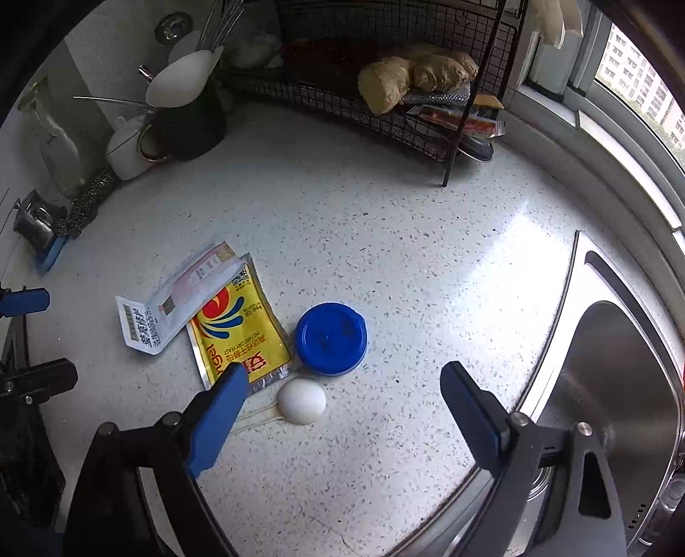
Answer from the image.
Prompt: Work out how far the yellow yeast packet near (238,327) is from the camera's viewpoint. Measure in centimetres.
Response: 16.9 centimetres

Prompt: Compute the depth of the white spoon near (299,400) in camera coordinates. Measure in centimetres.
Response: 14.9 centimetres

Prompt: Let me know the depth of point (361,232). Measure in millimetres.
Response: 198 millimetres

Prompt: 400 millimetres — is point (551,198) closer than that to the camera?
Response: yes

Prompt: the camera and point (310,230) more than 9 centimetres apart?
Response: yes

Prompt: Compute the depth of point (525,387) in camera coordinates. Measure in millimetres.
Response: 146 millimetres

